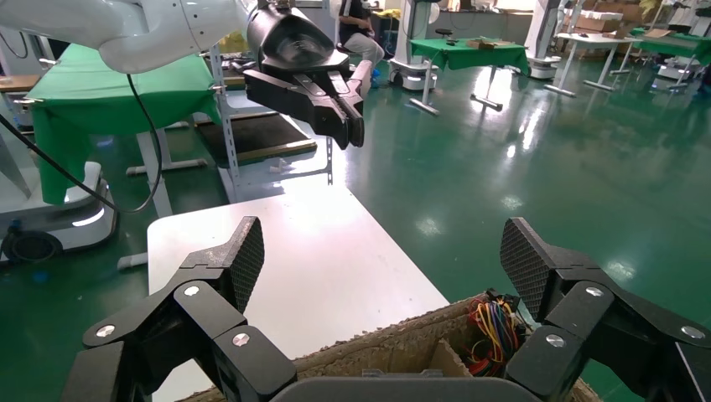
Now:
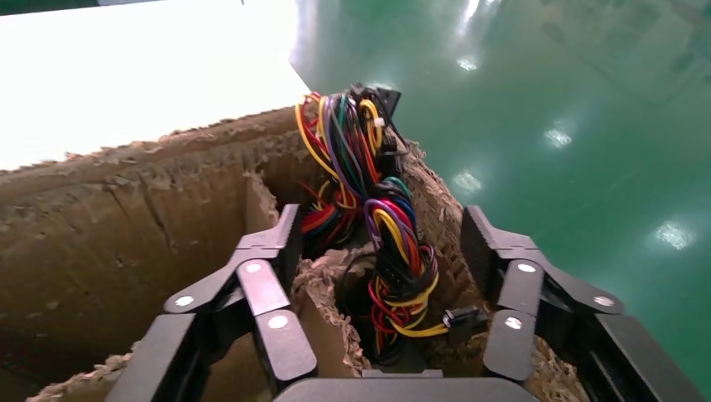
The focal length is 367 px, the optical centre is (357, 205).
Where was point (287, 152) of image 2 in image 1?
[456, 328]
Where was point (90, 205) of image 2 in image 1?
[370, 358]
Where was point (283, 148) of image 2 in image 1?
[455, 325]
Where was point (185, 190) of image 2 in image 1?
[407, 349]
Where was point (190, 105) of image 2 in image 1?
[334, 274]
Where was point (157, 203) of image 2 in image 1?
[394, 356]
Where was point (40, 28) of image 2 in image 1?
[230, 219]
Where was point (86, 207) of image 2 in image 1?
[368, 358]
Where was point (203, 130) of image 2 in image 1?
[420, 317]
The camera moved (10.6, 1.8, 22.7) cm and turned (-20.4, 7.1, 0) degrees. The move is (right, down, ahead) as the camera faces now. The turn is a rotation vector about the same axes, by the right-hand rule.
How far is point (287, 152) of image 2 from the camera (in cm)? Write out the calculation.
Same point in image 1: (456, 328)
Lens distortion: small
With the camera's turn undone = (456, 328) rotated by (20.4, -7.1, 0) degrees = (404, 192)
Disparity in x = 404 - 287 = 117 px
Pixels from centre = 404 - 357 = 47 px
Depth = (focal length · move right - pixels from centre · move ahead) / disparity = (367 · 10.6 - 47 · 22.7) / 117 = (3890.2 - 1066.9) / 117 = 2823.3 / 117 = 24.1 cm
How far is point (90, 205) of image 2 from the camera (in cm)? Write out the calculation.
Same point in image 1: (370, 358)
Lens distortion: small
With the camera's turn undone = (370, 358) rotated by (20.4, -7.1, 0) degrees = (325, 219)
Disparity in x = 325 - 90 = 235 px
Pixels from centre = 325 - 357 = -32 px
Depth = (focal length · move right - pixels from centre · move ahead) / disparity = (367 · 10.6 - (-32) · 22.7) / 235 = (3890.2 - (-726.4)) / 235 = 4616.6 / 235 = 19.6 cm
